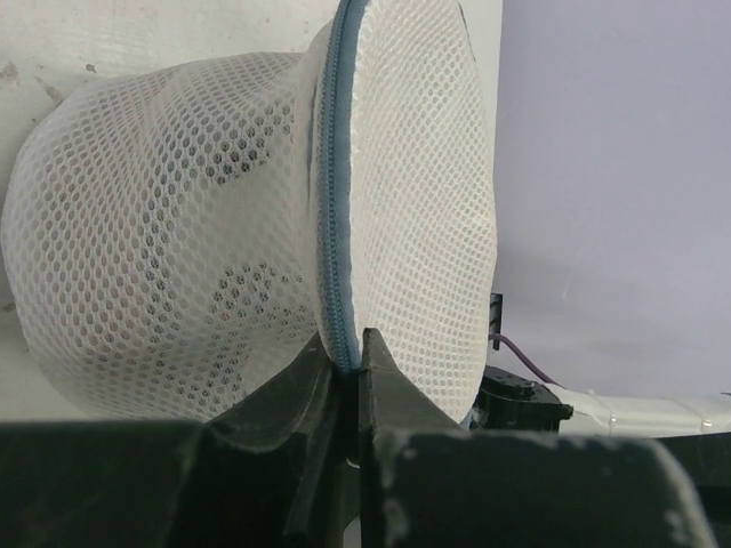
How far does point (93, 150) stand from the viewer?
0.162 metres

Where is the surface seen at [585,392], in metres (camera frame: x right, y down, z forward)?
(0.330, 0.178, 0.734)

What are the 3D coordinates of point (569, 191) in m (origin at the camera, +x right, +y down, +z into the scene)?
(0.288, -0.116, 0.694)

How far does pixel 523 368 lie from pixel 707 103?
0.435m

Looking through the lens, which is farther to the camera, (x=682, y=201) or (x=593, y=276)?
(x=593, y=276)

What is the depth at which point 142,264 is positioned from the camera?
146 millimetres

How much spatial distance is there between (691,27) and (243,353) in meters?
0.698

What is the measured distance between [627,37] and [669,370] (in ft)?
1.463

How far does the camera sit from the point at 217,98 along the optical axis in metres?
0.147

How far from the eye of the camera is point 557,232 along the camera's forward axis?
2.336 feet

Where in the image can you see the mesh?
(231, 287)

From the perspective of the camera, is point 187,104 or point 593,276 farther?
point 593,276

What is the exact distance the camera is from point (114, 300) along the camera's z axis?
14.9cm

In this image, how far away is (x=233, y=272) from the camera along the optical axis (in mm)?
142

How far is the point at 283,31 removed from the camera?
0.998ft

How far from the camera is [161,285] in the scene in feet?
0.480

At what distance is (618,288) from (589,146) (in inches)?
7.87

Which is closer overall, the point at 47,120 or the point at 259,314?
the point at 259,314
